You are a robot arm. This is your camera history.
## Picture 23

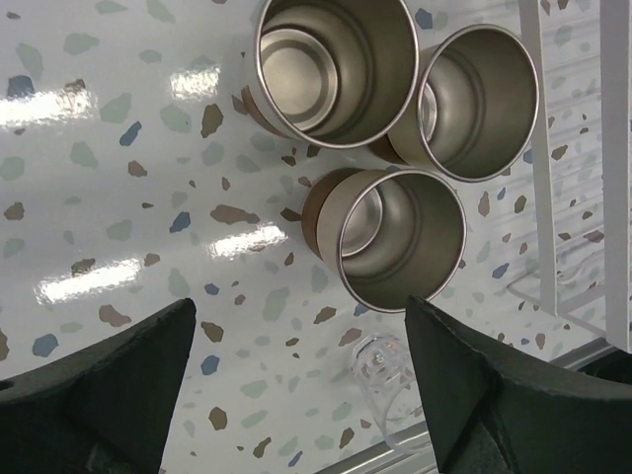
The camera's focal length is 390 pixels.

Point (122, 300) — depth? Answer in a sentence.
The depth is 0.239m.

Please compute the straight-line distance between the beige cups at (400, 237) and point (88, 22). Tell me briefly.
0.218m

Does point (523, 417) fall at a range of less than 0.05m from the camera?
nope

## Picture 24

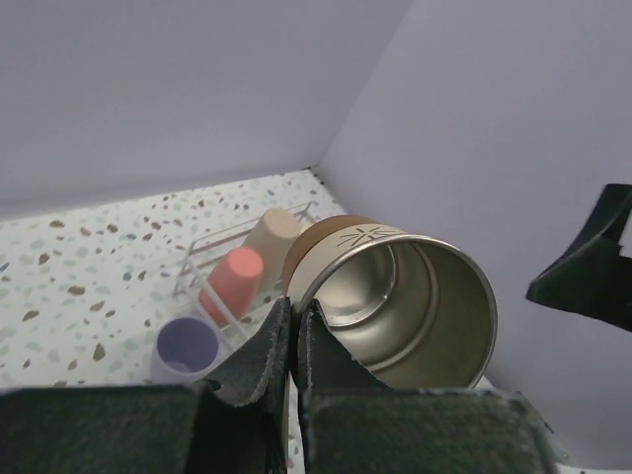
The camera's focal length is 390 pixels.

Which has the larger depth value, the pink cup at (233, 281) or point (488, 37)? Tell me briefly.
Point (488, 37).

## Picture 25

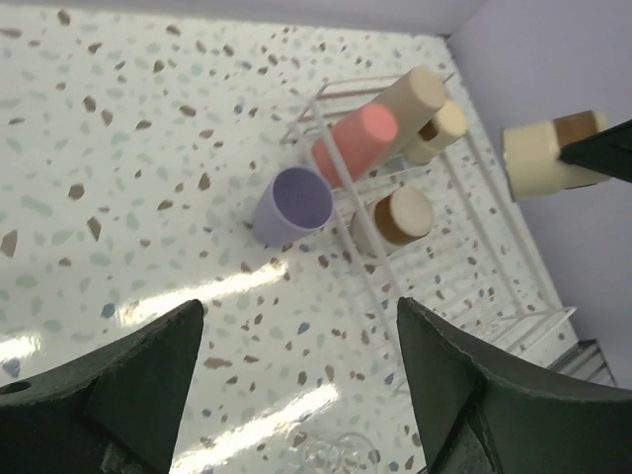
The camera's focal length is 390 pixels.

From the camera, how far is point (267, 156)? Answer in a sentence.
It's roughly 0.542m from the lens.

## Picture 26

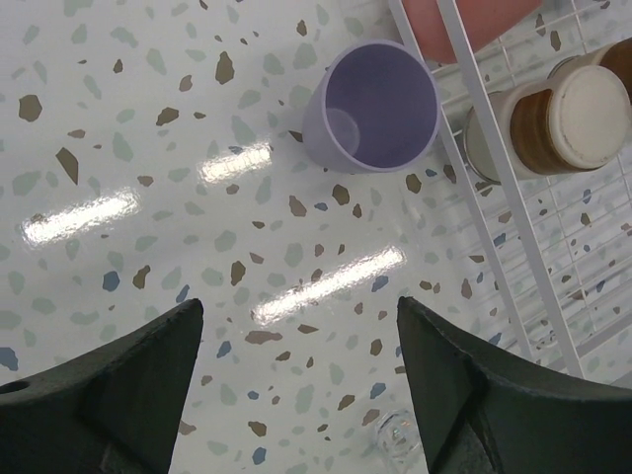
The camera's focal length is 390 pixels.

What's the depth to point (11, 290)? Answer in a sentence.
Its depth is about 0.276m.

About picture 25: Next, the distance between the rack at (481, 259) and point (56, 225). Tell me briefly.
Around 0.638m, point to point.

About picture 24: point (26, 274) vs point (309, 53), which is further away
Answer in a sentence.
It's point (309, 53).

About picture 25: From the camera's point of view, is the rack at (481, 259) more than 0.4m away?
yep

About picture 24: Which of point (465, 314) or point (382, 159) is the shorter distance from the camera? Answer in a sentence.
That would be point (465, 314).

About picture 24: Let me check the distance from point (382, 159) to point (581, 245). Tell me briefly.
About 0.696m apart.

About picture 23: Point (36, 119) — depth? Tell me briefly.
0.202m or so.

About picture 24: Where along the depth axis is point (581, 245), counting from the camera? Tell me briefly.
0.267m.

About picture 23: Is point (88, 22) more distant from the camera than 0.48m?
nope

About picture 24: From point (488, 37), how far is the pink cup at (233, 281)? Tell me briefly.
About 0.637m apart.

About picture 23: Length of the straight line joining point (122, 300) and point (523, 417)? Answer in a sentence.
That's roughly 0.236m.

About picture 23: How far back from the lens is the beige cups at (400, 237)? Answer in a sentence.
It's 0.262m away.

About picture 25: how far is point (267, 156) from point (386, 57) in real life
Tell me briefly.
~0.361m

